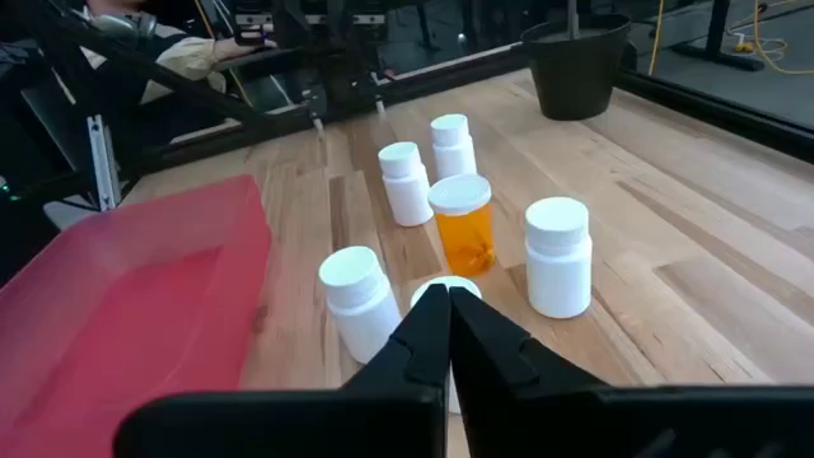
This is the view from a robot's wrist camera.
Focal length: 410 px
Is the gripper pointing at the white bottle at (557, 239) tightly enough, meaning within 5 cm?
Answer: No
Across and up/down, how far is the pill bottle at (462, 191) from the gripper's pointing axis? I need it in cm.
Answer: To line the gripper up with the pill bottle at (462, 191) in its own frame, it should move 2.3 cm to the right and 2.3 cm down.
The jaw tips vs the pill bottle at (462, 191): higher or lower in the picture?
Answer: The jaw tips are lower in the picture.
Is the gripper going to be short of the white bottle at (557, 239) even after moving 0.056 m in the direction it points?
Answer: Yes
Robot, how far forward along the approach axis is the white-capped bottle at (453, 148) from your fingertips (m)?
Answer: The white-capped bottle at (453, 148) lies ahead of the gripper tips, along the gripper axis, by 0.302 m.
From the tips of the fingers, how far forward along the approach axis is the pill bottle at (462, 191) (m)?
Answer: The remaining forward travel before the fingers are even with the pill bottle at (462, 191) is 0.189 m.
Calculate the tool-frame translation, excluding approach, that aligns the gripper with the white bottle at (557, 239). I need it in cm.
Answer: In the gripper's own frame, pointing the fingers straight at the white bottle at (557, 239) calls for a shift of 6.9 cm to the right and 3.1 cm down.
